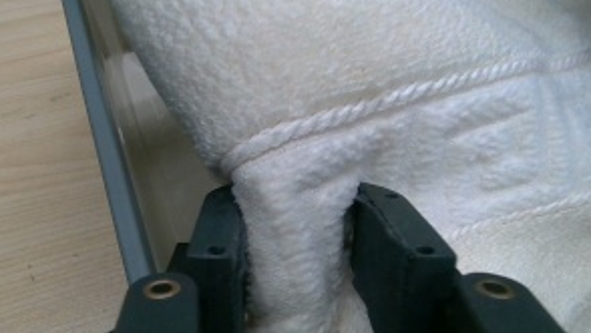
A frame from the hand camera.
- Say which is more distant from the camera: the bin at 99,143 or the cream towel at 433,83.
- The cream towel
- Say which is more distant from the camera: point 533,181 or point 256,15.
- Point 533,181
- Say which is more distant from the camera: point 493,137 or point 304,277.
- Point 493,137
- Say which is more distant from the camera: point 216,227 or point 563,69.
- Point 563,69
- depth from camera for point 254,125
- 0.094 m
